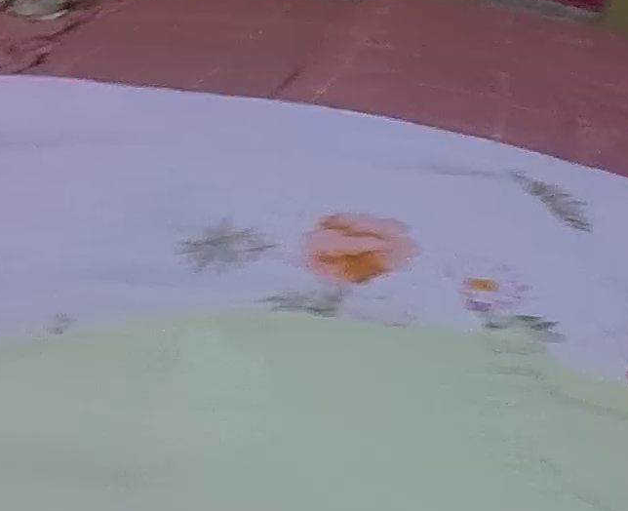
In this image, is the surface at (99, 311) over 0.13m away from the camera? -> Yes
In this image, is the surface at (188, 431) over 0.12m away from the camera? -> Yes
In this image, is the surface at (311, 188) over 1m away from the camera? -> No
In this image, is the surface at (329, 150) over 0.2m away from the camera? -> Yes
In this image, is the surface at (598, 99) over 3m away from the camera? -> No
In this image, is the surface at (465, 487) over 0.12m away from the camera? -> Yes
